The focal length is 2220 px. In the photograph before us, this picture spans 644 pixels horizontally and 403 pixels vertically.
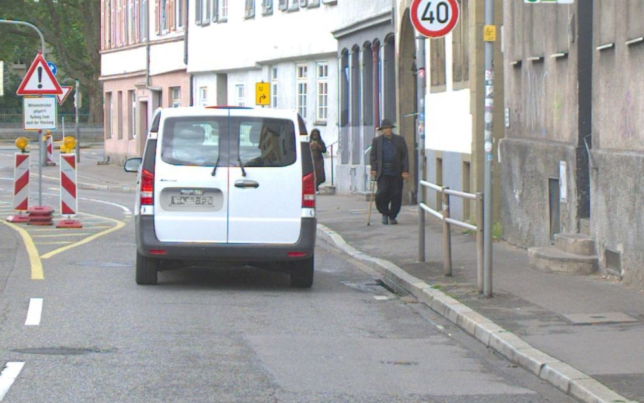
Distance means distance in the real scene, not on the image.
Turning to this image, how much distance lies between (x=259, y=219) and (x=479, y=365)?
242 inches

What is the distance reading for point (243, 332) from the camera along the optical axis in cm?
1821

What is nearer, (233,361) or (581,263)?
(233,361)

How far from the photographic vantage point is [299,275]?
22674 millimetres

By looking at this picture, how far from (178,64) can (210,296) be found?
179 feet

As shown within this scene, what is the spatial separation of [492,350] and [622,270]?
17.2ft

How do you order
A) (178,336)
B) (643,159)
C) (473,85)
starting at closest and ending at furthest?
(178,336) < (643,159) < (473,85)

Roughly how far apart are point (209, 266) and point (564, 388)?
800cm

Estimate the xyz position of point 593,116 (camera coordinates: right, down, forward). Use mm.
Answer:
(2937, -910, 24107)

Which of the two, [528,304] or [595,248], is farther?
[595,248]

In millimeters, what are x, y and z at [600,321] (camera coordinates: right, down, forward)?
(2270, 970, 18222)

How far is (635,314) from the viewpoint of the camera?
61.5 ft

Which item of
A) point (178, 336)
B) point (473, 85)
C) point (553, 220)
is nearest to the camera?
point (178, 336)

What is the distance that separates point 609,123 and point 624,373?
28.9ft

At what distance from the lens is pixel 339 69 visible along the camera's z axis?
195 feet

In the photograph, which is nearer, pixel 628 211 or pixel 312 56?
pixel 628 211

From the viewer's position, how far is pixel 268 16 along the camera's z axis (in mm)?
65281

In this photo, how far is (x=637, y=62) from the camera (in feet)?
70.4

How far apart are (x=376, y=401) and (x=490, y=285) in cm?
960

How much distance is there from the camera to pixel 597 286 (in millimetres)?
22021

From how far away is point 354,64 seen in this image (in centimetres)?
5808

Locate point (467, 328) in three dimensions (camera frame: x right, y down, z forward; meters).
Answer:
(1.26, 1.09, 19.28)

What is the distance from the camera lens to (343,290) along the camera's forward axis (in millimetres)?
23750
